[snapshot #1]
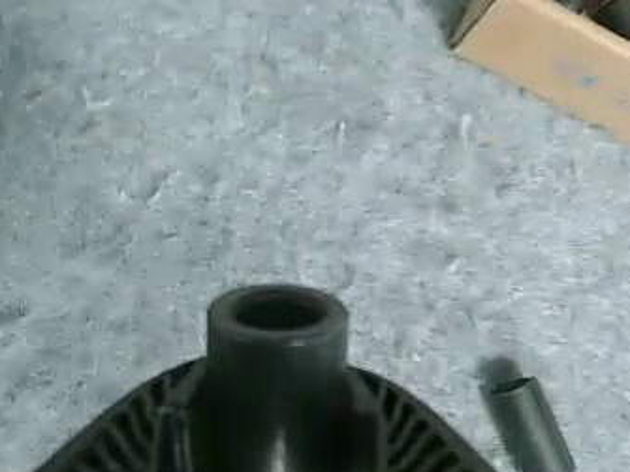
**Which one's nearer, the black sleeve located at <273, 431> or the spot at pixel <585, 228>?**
The black sleeve located at <273, 431>

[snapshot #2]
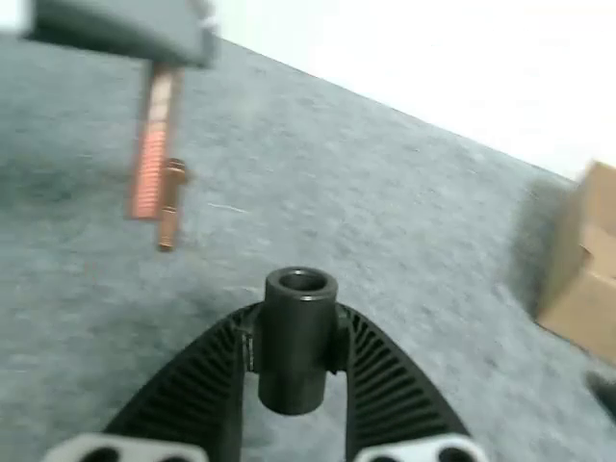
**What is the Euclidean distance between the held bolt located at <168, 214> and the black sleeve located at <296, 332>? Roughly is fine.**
18 centimetres

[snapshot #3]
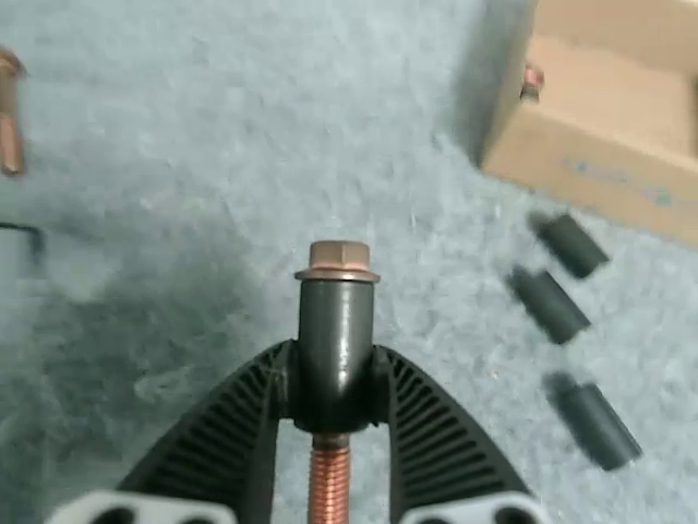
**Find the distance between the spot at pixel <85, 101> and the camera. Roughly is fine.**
26 centimetres

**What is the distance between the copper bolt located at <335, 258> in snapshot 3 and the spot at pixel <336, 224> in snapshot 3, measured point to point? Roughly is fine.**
13 centimetres

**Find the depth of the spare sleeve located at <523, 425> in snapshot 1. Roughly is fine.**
29 centimetres

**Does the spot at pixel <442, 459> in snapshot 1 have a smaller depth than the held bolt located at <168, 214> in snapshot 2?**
Yes

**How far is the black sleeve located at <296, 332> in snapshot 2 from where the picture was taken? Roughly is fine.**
11 centimetres

